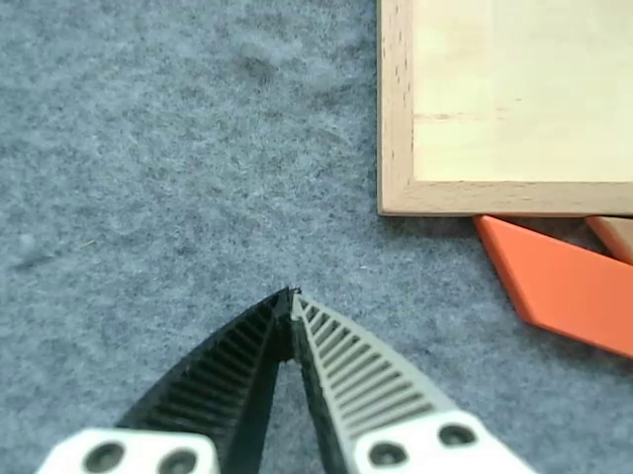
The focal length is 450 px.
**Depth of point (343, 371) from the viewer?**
I'd estimate 0.093 m.

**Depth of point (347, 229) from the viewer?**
I'd estimate 0.136 m.

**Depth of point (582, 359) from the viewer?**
I'd estimate 0.134 m.

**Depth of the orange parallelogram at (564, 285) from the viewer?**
I'd estimate 0.126 m.

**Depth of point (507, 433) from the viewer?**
I'd estimate 0.133 m.

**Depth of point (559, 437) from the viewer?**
I'd estimate 0.133 m.

